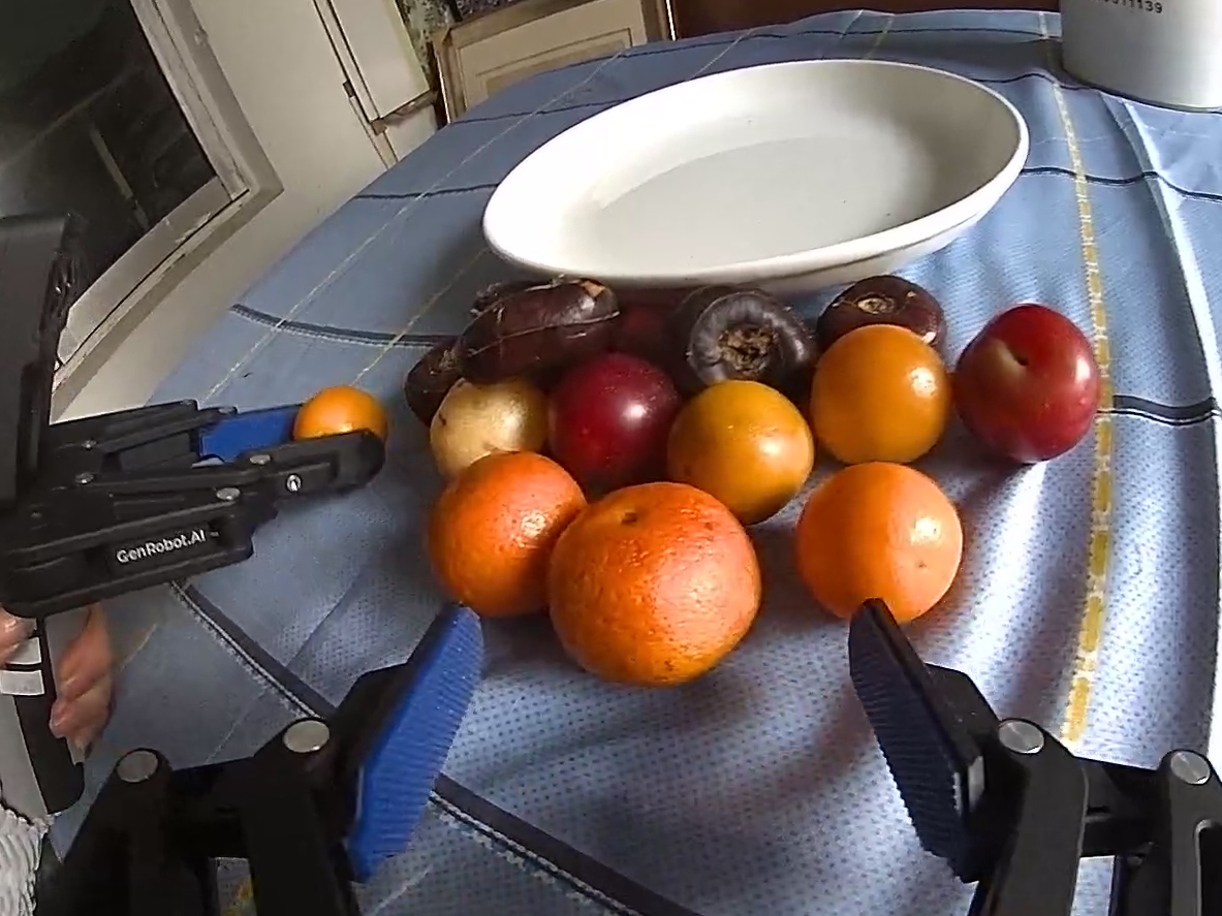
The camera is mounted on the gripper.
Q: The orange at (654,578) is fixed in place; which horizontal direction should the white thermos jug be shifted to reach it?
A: left
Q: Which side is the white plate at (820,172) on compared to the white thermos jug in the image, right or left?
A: left
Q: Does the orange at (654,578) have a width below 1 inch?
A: no
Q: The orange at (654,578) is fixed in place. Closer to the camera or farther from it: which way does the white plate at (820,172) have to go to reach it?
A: closer
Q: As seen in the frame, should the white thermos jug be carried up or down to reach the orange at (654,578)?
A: down
